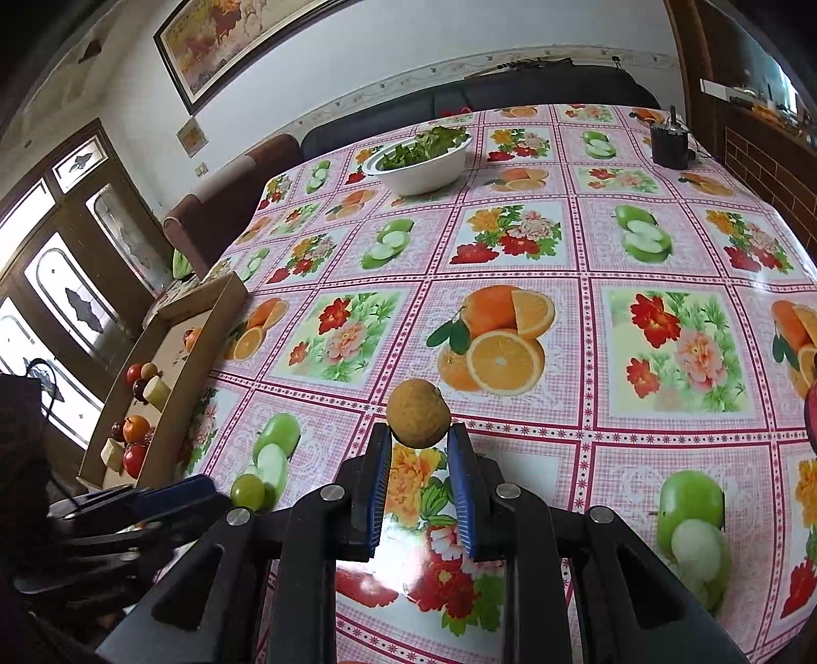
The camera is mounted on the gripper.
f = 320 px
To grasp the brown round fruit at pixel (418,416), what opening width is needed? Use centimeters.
2.3
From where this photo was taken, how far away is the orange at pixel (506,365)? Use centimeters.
17.8
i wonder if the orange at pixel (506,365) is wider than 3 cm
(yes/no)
Yes.
